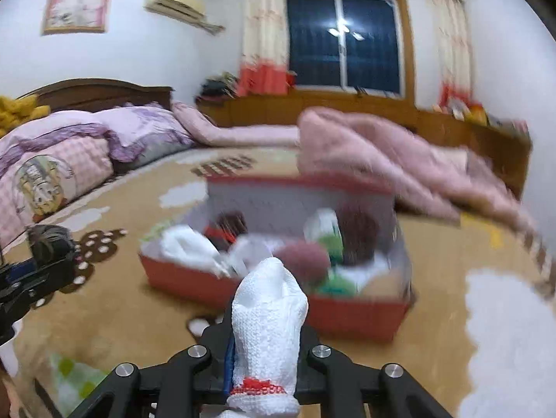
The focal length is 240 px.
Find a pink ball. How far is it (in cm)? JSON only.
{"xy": [307, 261], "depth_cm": 20.5}
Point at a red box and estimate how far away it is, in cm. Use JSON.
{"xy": [275, 205], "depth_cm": 33.5}
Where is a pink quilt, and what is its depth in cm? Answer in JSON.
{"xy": [358, 144], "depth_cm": 41.9}
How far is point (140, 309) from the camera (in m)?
0.236
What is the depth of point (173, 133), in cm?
105.5
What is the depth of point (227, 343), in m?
0.087
